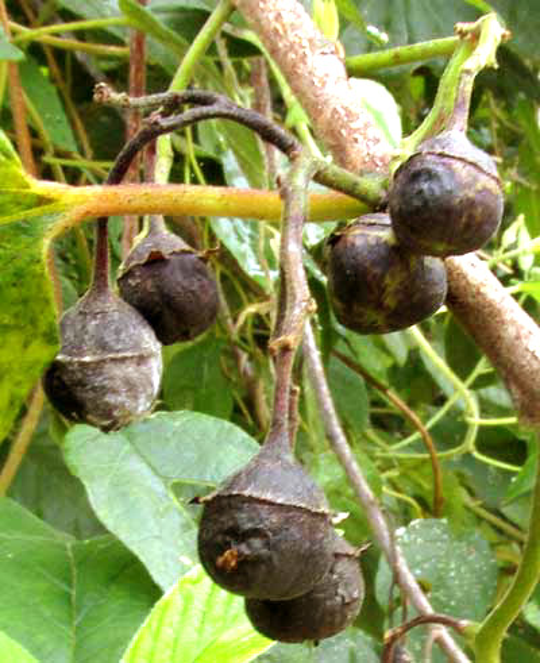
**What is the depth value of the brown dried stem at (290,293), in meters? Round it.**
Maybe 0.21 m.

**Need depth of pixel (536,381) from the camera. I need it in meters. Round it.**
It's 0.25 m away.

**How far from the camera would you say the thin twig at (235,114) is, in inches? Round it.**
It's roughly 9 in from the lens.

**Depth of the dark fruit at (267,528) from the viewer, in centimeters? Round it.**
About 22 cm from the camera.

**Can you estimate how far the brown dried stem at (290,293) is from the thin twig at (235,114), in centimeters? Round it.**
About 3 cm.

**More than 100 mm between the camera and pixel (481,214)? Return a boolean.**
true

